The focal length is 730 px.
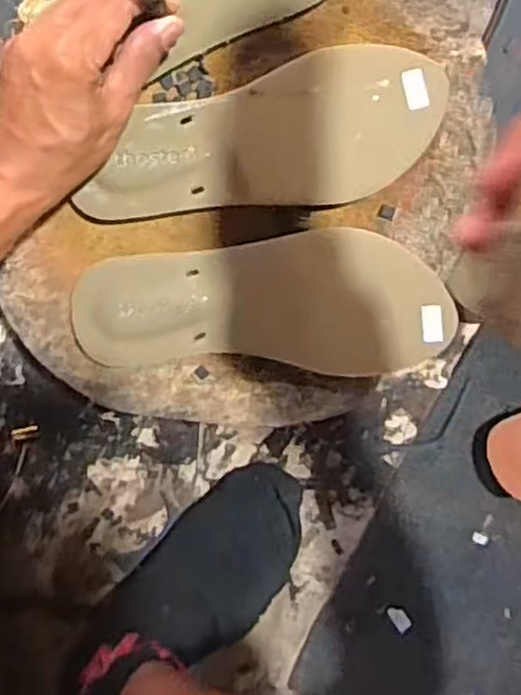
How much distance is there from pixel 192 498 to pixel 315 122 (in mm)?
317

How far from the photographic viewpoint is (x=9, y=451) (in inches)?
22.42

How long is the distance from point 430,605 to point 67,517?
1.022 ft

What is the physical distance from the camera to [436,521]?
63.2 centimetres

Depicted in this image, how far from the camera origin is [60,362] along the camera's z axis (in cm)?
47.7

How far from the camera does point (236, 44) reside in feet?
1.49

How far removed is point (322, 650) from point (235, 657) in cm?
7.5

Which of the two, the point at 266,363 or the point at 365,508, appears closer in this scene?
the point at 266,363

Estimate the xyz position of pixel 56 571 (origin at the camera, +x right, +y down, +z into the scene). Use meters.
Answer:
(-0.161, 0.173, 0.593)

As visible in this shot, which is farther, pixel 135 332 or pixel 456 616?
pixel 456 616

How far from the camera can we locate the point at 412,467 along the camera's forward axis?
62.1cm

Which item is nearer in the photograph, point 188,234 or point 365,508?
point 188,234

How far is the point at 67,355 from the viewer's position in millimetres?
479

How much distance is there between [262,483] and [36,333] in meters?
0.22

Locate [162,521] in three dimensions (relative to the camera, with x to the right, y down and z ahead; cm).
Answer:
(-8.0, 13.8, 60.9)

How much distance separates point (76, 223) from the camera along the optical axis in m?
0.47

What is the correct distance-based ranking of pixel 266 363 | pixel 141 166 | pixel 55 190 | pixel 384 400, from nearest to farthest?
1. pixel 55 190
2. pixel 141 166
3. pixel 266 363
4. pixel 384 400

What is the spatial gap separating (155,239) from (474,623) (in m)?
0.43

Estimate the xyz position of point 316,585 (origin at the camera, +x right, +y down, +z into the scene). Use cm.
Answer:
(4.5, 19.2, 63.5)

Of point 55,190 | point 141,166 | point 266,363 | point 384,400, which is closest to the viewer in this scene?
point 55,190

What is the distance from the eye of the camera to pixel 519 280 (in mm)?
205

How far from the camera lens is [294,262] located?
0.49m

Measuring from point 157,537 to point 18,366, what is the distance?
0.594 ft
